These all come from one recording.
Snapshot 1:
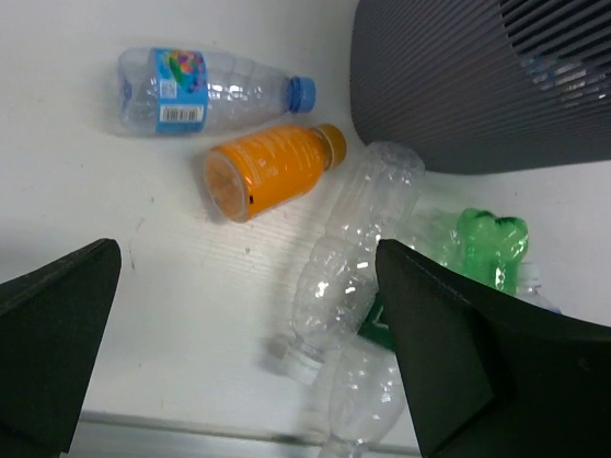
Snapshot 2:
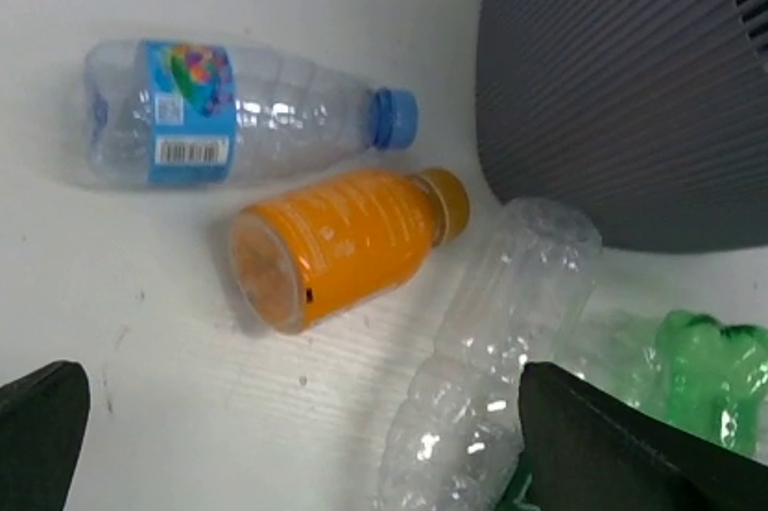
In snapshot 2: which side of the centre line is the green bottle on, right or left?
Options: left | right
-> right
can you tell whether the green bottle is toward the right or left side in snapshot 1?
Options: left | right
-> right
